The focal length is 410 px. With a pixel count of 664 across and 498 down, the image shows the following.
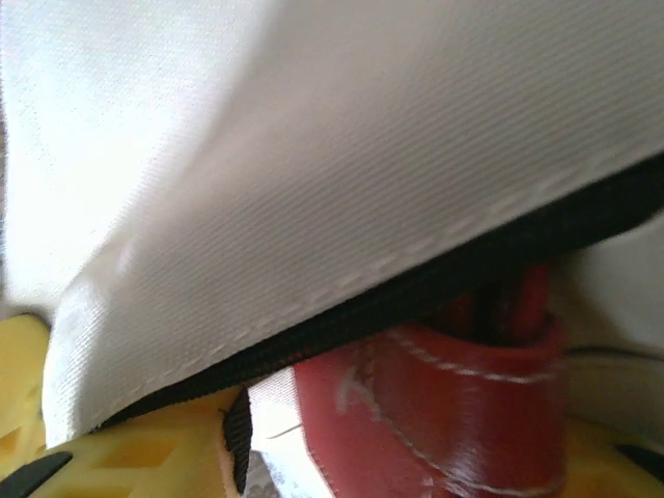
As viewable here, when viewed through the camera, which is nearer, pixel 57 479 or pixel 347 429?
pixel 57 479

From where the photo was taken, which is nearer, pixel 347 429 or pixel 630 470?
pixel 630 470

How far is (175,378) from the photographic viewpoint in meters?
0.073

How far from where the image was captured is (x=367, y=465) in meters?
0.076

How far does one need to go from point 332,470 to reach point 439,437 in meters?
0.034

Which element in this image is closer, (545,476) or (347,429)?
(545,476)

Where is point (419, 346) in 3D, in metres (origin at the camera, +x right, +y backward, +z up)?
(0.013, -0.060, -0.015)

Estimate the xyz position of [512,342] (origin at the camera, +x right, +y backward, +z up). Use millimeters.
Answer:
(26, -59, -14)

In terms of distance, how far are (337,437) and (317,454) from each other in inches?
0.41

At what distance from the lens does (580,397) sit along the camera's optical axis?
69mm

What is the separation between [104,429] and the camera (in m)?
0.070

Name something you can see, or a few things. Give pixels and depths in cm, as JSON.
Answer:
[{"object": "red case", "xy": [436, 406], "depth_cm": 6.0}]

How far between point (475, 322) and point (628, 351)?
0.024 meters

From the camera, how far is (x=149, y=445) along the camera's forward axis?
0.071 metres

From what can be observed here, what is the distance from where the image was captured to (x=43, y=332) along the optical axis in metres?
0.109

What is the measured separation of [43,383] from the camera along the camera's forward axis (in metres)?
0.105

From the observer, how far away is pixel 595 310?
2.37 inches
